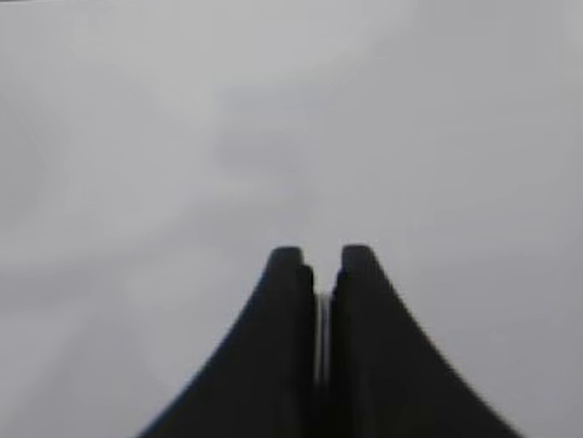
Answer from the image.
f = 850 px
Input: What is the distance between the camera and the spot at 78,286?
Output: 304 mm
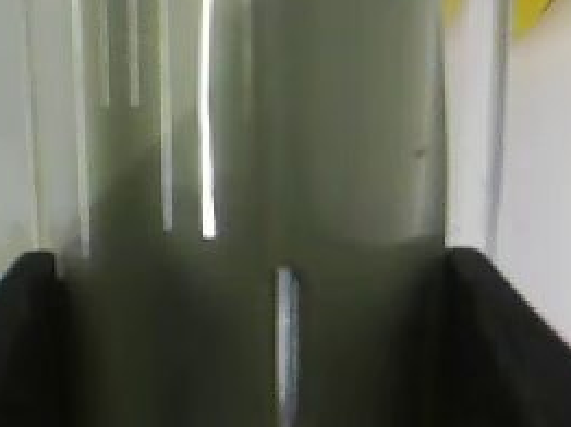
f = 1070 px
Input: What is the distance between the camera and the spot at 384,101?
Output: 93 mm
